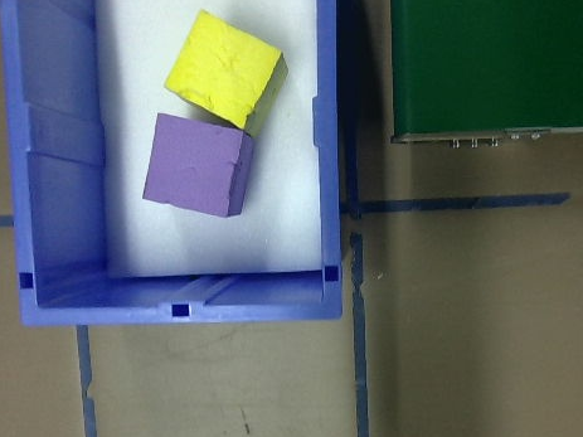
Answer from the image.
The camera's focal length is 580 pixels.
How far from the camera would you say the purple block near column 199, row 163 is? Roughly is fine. It's 40 cm away.
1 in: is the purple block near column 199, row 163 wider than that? yes
